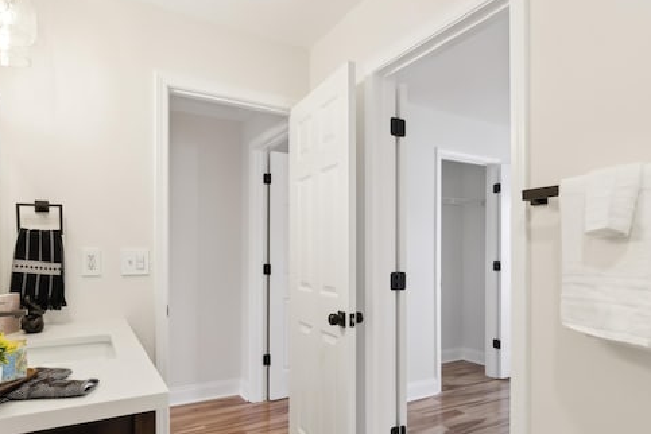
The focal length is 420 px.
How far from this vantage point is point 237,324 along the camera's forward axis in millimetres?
3563

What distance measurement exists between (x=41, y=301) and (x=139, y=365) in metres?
0.98

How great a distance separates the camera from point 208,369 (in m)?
3.41

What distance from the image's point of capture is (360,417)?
2013mm

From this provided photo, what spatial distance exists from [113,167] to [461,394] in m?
3.20

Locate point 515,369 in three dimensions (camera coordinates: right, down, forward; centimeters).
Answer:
(60, 48, 129)

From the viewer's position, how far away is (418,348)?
11.4ft

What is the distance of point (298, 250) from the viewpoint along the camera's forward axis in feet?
7.59

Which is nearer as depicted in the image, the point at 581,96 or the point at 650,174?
the point at 650,174

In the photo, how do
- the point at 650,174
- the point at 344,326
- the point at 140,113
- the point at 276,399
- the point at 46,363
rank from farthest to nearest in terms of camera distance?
the point at 276,399, the point at 140,113, the point at 344,326, the point at 46,363, the point at 650,174

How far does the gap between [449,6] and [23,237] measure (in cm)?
200

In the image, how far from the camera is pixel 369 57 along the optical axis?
6.73 feet

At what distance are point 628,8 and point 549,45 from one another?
0.21 metres

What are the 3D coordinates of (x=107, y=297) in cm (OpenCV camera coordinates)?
(-106, 39, 204)

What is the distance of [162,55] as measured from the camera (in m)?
2.23

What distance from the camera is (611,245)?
97 cm

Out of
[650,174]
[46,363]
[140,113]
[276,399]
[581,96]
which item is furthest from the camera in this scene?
[276,399]

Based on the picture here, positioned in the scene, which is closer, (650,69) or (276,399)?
(650,69)

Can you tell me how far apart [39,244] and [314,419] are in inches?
60.0

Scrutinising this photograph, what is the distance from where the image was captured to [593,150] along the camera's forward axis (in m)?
1.11

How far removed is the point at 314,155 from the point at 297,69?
769 mm

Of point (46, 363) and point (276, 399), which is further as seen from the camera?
point (276, 399)

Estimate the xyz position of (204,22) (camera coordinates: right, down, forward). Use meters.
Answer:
(-0.67, -1.07, 2.34)
